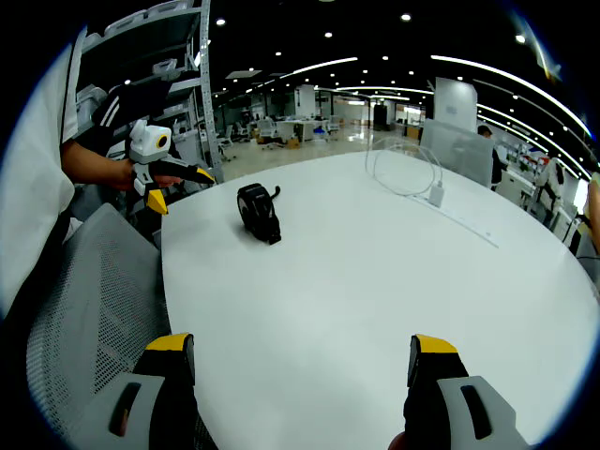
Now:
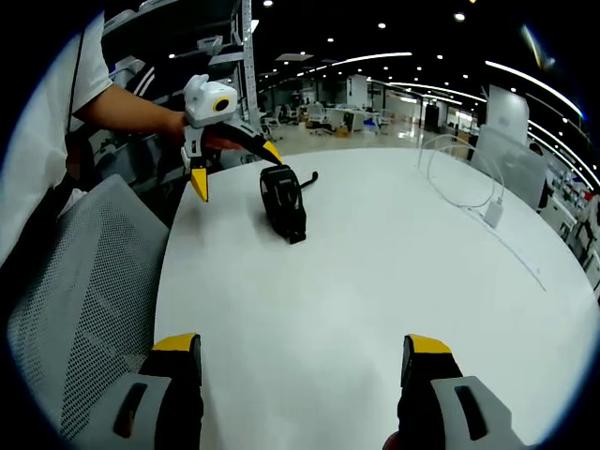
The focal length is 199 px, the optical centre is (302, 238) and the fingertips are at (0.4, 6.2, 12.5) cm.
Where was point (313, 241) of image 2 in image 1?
[287, 241]
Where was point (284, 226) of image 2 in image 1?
[262, 232]
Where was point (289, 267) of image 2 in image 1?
[269, 268]
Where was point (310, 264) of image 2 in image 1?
[288, 263]
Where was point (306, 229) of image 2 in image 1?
[280, 232]
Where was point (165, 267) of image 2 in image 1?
[166, 285]
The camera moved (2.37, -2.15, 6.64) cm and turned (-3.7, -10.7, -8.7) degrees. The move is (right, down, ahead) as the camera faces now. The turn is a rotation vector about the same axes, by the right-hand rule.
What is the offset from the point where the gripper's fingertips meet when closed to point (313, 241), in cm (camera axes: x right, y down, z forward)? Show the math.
Same point in image 1: (287, 241)
Lens distortion: small
Corrected for the turn = (287, 241) rotated by (3.7, 10.7, 8.7) degrees = (325, 229)
Disparity in x = 325 - 313 = 12 px
Pixels from centre = 325 - 302 = 23 px
Depth = (focal length * move right - pixels from centre * move ahead) / disparity = (199 * 2.37 - 23 * 6.64) / 12 = (471.63 - 152.72) / 12 = 318.91 / 12 = 26.6 cm
Right of the camera = (x - centre x) * depth / focal length = (313 - 302) * 26.6 / 199 = 1.5 cm
Down from the camera = (y - centre y) * depth / focal length = (241 - 238) * 26.6 / 199 = 0.4 cm
Offset = (right, down, depth) - fingertips = (1.5, 0.4, 26.6) - (0.4, 6.2, 12.5) = (1.1, -5.8, 14.1) cm
Between the fingers? no
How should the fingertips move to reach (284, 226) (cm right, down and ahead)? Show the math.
Same point in image 1: (262, 232)
Lens distortion: small
Corrected for the turn = (262, 232) rotated by (3.7, 10.7, 8.7) degrees = (302, 216)
Disparity in x = 302 - 284 = 18 px
Pixels from centre = 302 - 302 = 0 px
Depth = (focal length * move right - pixels from centre * move ahead) / disparity = (199 * 2.37 - 0 * 6.64) / 18 = (471.63 - 0) / 18 = 471.63 / 18 = 26.2 cm
Right of the camera = (x - centre x) * depth / focal length = (284 - 302) * 26.2 / 199 = -2.4 cm
Down from the camera = (y - centre y) * depth / focal length = (226 - 238) * 26.2 / 199 = -1.6 cm
Offset = (right, down, depth) - fingertips = (-2.4, -1.6, 26.2) - (0.4, 6.2, 12.5) = (-2.8, -7.8, 13.7) cm
Between the fingers? no
